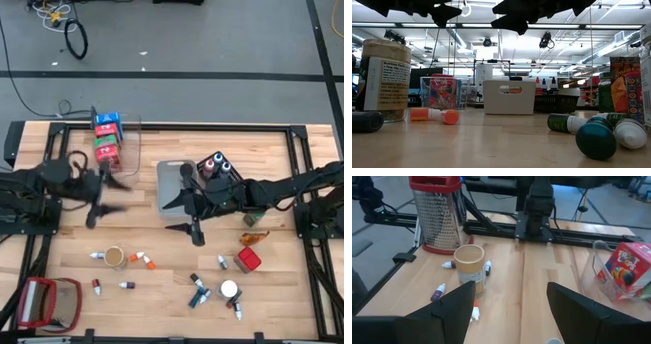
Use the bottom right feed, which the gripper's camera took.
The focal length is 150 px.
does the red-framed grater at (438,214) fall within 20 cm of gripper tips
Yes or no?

no

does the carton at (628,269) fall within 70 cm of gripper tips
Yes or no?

yes

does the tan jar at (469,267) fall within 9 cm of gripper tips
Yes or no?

no

